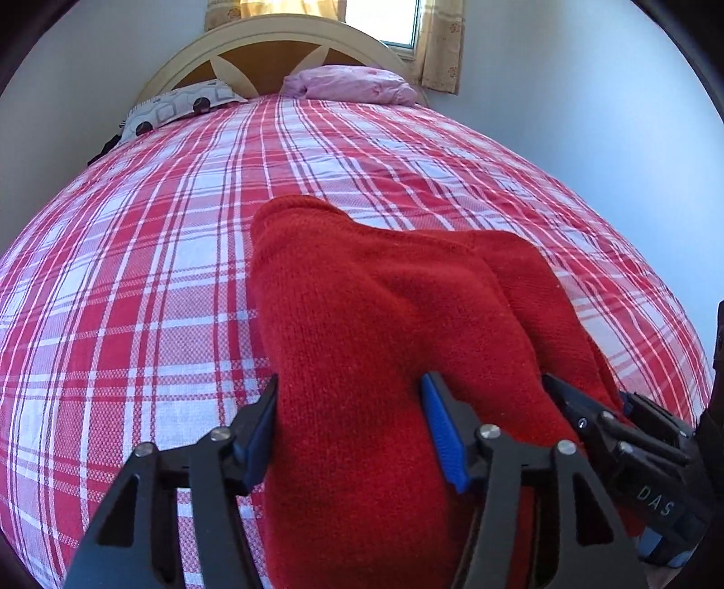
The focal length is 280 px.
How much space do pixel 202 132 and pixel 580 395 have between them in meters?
0.929

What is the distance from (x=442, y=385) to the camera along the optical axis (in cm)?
10.1

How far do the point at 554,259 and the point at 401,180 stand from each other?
0.233m

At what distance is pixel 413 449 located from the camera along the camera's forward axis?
0.090 meters

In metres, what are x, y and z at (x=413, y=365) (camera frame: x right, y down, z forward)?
(0.026, 0.024, 0.115)

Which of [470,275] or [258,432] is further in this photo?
[470,275]

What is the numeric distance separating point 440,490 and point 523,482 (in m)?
0.030

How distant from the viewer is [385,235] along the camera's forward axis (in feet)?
0.598

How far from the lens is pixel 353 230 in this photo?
182mm

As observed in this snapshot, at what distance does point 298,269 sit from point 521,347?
125 mm

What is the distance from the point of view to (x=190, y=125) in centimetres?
68.3

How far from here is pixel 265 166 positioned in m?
0.373

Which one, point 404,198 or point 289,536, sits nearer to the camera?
point 289,536

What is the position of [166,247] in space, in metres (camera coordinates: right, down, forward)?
(-0.193, -0.064, 0.232)

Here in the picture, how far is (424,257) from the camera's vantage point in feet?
0.567

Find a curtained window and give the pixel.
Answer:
(439, 45)

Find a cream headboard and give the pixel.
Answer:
[271,45]

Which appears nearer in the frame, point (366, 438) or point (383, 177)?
point (366, 438)

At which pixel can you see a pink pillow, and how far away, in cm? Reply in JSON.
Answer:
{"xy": [353, 84], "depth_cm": 90.2}

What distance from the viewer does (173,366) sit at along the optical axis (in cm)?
15.1

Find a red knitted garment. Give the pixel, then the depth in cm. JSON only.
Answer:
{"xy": [362, 295], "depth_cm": 12.9}

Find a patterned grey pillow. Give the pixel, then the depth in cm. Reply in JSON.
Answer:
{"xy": [180, 106], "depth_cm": 75.7}
